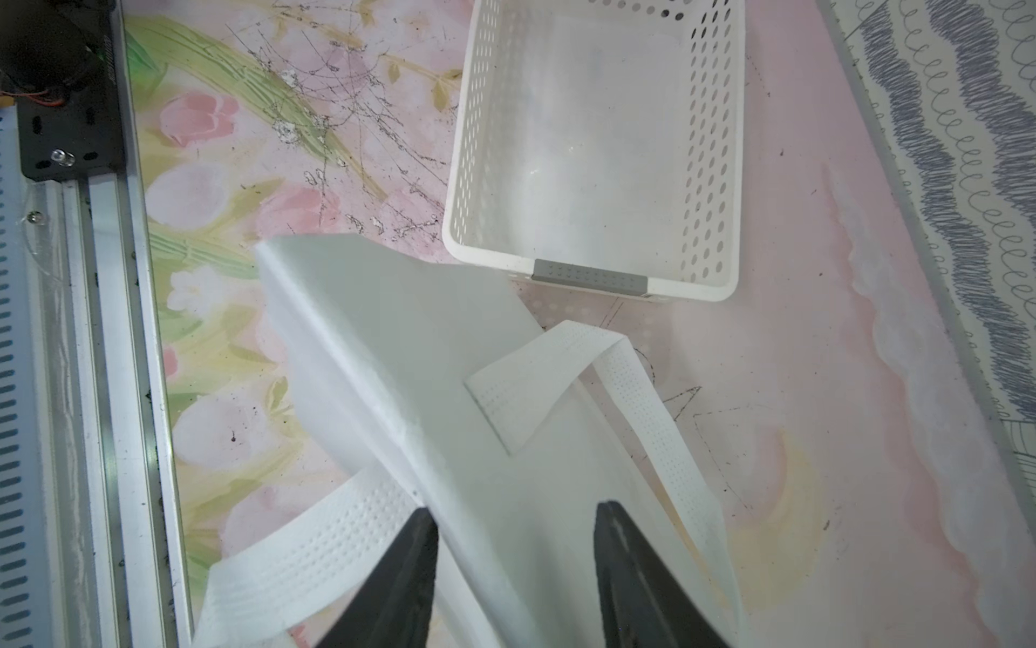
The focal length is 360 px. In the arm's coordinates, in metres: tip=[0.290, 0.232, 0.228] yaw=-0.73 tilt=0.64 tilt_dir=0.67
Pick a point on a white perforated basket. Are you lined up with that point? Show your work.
White perforated basket: pixel (595, 277)
Going straight down, the gripper lands at: (515, 523)
Gap right in the image ~ 0.072 m
Gap up in the image ~ 0.102 m
Image right, in the arm's axes = (cos(yaw), sin(yaw)) = (cos(-0.73), sin(-0.73)) = (0.745, -0.667)
Image up, in the arm's axes = (-sin(yaw), cos(yaw)) = (0.667, 0.745)
Move = gap right * image right + gap up * image up = 0.072 * (0.745, -0.667) + 0.102 * (0.667, 0.745) = (0.122, 0.028) m
Target = tip + move = (0.290, 0.232) + (0.122, 0.028) = (0.412, 0.260) m
Length of the move = sqrt(0.122**2 + 0.028**2) = 0.125 m
Lined up (within 0.02 m)? 0.125 >= 0.02, so no
